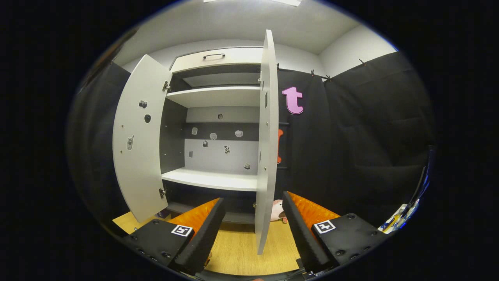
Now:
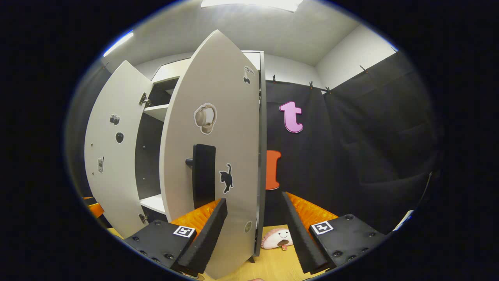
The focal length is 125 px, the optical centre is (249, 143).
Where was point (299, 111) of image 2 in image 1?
[300, 95]
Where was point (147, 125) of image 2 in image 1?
[169, 108]
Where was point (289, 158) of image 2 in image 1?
[289, 136]
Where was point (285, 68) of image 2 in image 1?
[289, 55]
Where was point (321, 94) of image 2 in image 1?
[322, 81]
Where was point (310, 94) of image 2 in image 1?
[311, 81]
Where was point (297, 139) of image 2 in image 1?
[298, 120]
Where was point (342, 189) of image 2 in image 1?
[338, 168]
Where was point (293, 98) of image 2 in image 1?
[295, 84]
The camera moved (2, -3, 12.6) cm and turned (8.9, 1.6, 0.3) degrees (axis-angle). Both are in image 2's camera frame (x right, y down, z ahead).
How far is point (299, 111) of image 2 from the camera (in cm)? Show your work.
Same point in image 1: (300, 95)
Lens distortion: too large to triangulate
Depth ≈ 89.2 cm
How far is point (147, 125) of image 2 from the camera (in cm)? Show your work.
Same point in image 1: (169, 108)
Lens distortion: too large to triangulate
Depth ≈ 41.6 cm
